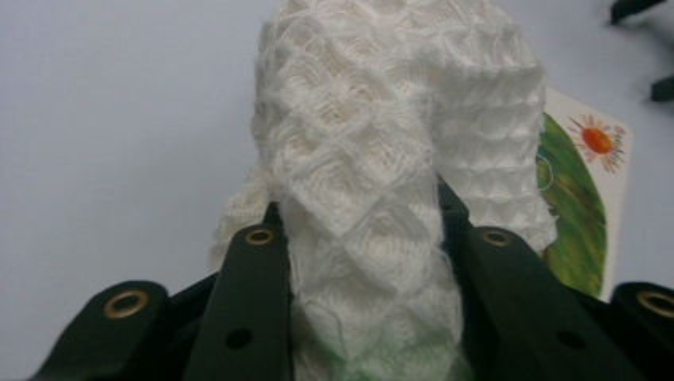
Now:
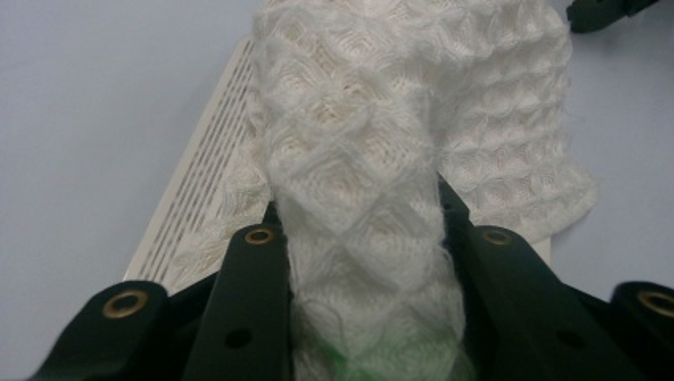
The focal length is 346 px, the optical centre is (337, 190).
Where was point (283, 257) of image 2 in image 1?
on the gripper
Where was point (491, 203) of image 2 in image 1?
[591, 166]
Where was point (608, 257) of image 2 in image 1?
[650, 213]
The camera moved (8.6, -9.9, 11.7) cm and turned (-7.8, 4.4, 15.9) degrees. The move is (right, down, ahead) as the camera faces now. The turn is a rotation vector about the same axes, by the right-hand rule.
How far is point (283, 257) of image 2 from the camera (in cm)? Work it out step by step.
Match in image 1: it moves with the camera, so can't triangulate
Estimated depth ≈ 7.2 cm
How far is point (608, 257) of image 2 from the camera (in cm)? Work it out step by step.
Match in image 1: (650, 213)
Lens distortion: small
With the camera's turn undone = (650, 213) rotated by (7.8, -4.4, -15.9) degrees = (598, 87)
Parallax in y = 87 - 257 = -170 px
Pixels from centre = 87 - 190 = -103 px
Depth = (focal length · move down - pixels from centre · move ahead) / parallax = (346 · (-9.9) - (-103) · 11.7) / (-170) = (-3425.4 - (-1205.1)) / (-170) = -2220.3 / (-170) = 13.1 cm
